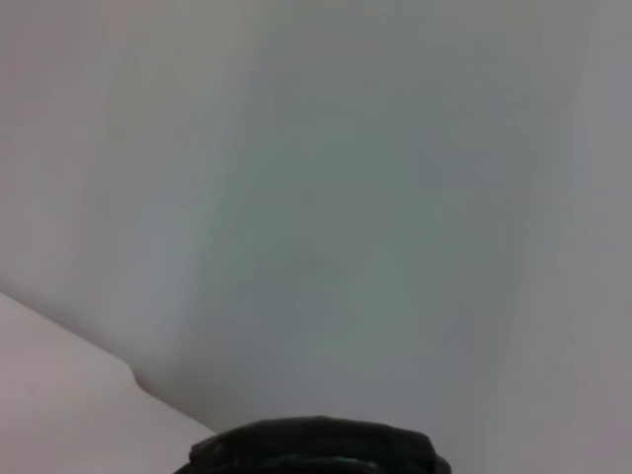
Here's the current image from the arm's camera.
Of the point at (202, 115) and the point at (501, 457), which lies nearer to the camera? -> The point at (501, 457) is nearer.
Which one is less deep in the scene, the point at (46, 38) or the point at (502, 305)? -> The nearer one is the point at (502, 305).
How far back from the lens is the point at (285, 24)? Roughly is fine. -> That's 49 cm.
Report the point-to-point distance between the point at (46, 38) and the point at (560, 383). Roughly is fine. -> About 61 cm.
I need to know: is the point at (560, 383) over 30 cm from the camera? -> yep
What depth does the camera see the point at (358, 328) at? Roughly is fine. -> It's roughly 45 cm from the lens.
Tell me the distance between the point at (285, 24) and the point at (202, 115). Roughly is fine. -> 11 cm
